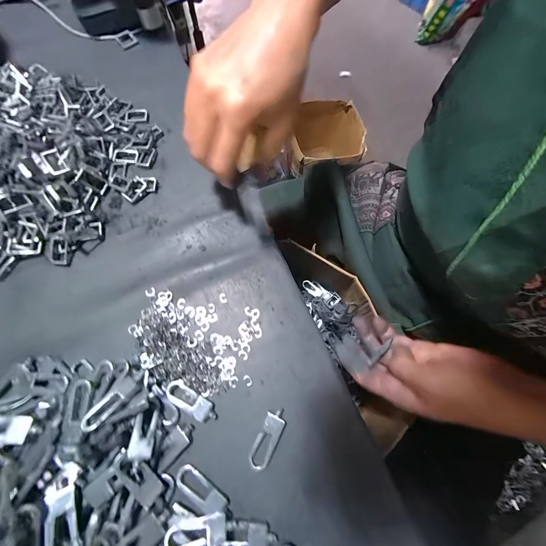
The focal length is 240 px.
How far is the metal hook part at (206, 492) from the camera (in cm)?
16.8
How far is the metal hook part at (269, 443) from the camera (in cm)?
18.2
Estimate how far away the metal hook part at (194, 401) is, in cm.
18.8
